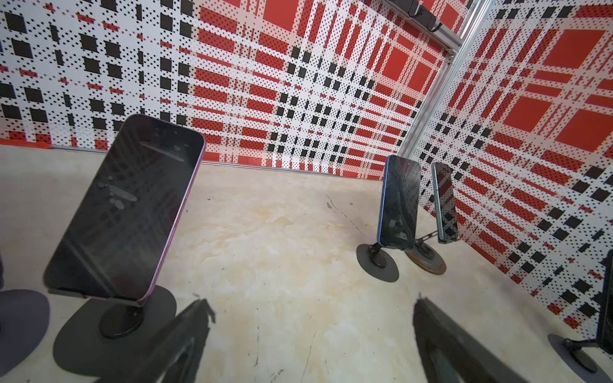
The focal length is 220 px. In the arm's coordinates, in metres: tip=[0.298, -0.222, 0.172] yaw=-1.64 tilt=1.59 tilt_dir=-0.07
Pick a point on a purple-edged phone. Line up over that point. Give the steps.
Purple-edged phone: at (107, 259)
Where the gripper would land: below the picture
Offset right in the picture ≈ -0.140 m
Offset up in the picture ≈ 0.069 m
Picture right, in the arm's axes = (cos(yaw), sin(yaw)) = (cos(-1.64), sin(-1.64)) = (-0.069, -0.998)
Picture up, in the arm's axes = (-sin(yaw), cos(yaw)) = (0.998, -0.069)
Move = offset right × picture right + offset up × picture up = -0.140 × (-0.069, -0.998) + 0.069 × (0.998, -0.069) = (0.079, 0.135) m
Target = tip + move = (0.298, -0.222) + (0.079, 0.135) = (0.377, -0.087) m
Distance to move = √(0.079² + 0.135²) = 0.156 m
Lined up already (within 0.02 m)? 0.156 ≥ 0.02, so no
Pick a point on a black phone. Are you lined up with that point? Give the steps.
Black phone: at (441, 170)
Where the gripper would land: below the picture
Offset right in the picture ≈ 0.280 m
Offset up in the picture ≈ 0.344 m
Picture right, in the arm's axes = (cos(yaw), sin(yaw)) = (cos(-1.64), sin(-1.64)) = (-0.069, -0.998)
Picture up, in the arm's axes = (-sin(yaw), cos(yaw)) = (0.998, -0.069)
Move = offset right × picture right + offset up × picture up = 0.280 × (-0.069, -0.998) + 0.344 × (0.998, -0.069) = (0.324, -0.303) m
Target = tip + move = (0.298, -0.222) + (0.324, -0.303) = (0.622, -0.525) m
Distance to move = √(0.324² + (-0.303)²) = 0.444 m
Lined up (within 0.02 m)? 0.444 ≥ 0.02, so no
